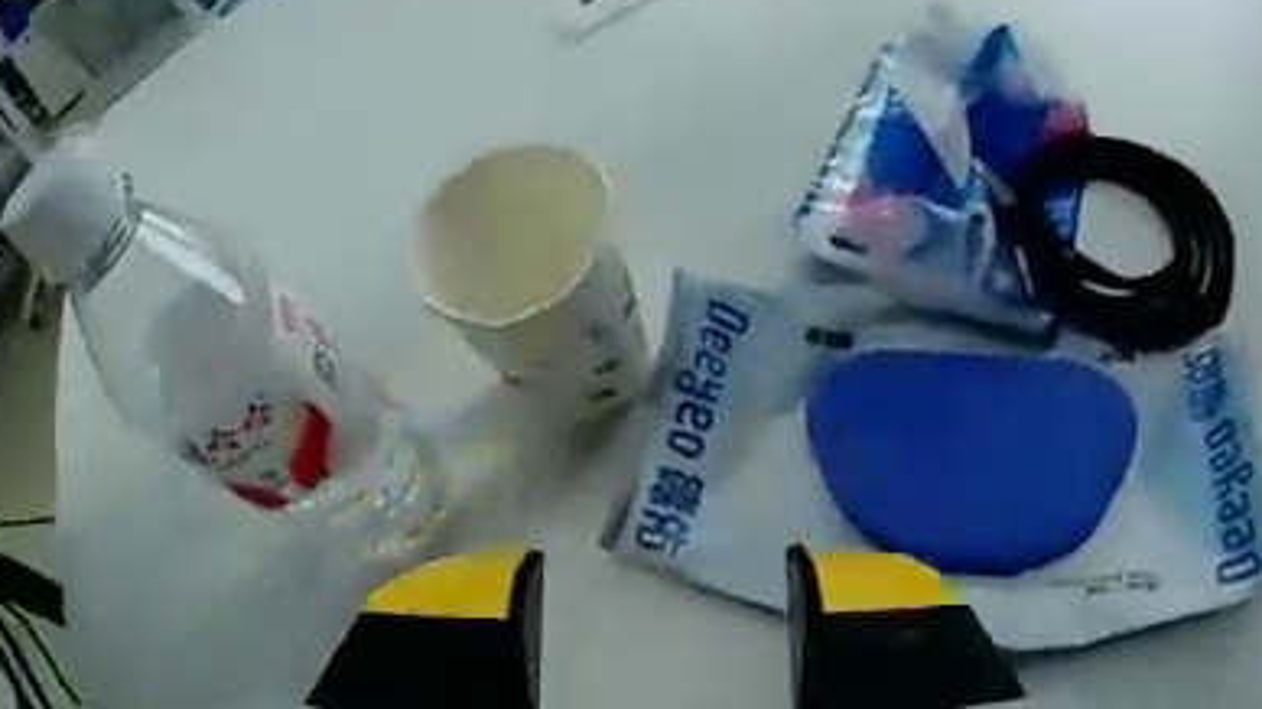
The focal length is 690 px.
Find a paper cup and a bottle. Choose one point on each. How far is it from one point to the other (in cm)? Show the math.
Paper cup: at (522, 265), depth: about 24.0 cm
Bottle: at (209, 356), depth: about 14.3 cm
Difference across the image: about 6.7 cm
Depth difference = 24.0 - 14.3 = 9.7 cm
Total distance = sqrt(difference across the image^2 + depth difference^2) = sqrt(6.7^2 + 9.7^2) = 11.8 cm
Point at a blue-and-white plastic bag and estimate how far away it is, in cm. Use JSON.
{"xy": [1185, 541], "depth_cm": 14.6}
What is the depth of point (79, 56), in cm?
143.0
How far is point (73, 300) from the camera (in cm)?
12.2
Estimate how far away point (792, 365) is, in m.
0.23
